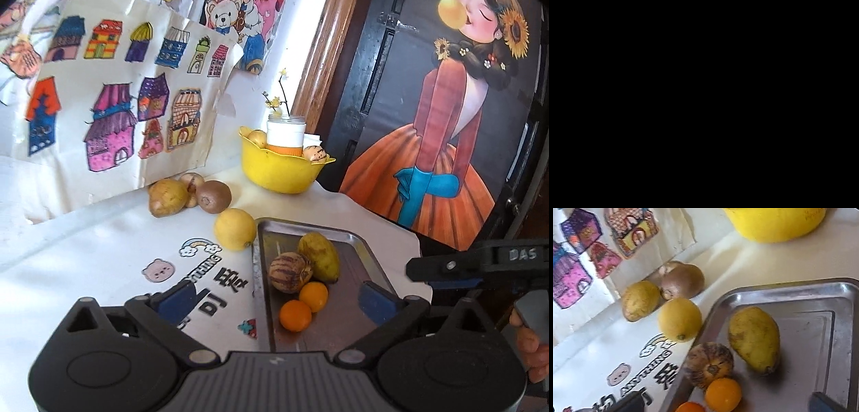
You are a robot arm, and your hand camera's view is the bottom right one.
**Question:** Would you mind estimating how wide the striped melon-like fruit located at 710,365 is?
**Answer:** Maybe 5.1cm.

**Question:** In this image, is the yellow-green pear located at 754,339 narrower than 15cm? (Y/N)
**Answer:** Y.

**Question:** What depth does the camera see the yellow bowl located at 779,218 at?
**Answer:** The yellow bowl located at 779,218 sits about 41.8cm away.

